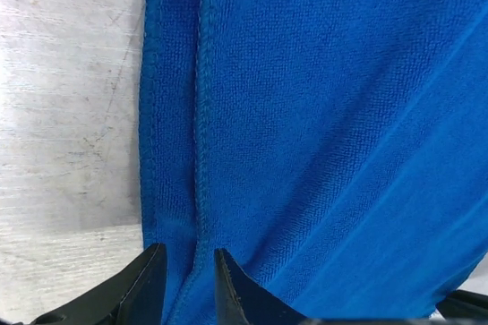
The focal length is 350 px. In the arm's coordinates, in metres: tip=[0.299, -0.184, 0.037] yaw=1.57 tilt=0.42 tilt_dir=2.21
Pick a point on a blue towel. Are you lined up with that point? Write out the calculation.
Blue towel: at (314, 125)
Where the gripper would land: (179, 234)
Offset right in the picture ≈ 0.062 m
Offset up in the picture ≈ 0.043 m
Picture right, in the arm's axes = (cos(yaw), sin(yaw)) = (cos(1.57), sin(1.57)) = (0.001, 1.000)
Picture up, in the arm's axes = (-sin(yaw), cos(yaw)) = (-1.000, 0.001)
Move = offset right × picture right + offset up × picture up = 0.062 × (0.001, 1.000) + 0.043 × (-1.000, 0.001) = (-0.043, 0.062) m
New position = tip + move = (0.299, -0.184) + (-0.043, 0.062) = (0.256, -0.122) m
Length of the move = √((-0.043)² + 0.062²) = 0.075 m
Lined up (within 0.02 m)? 0.075 ≥ 0.02, so no
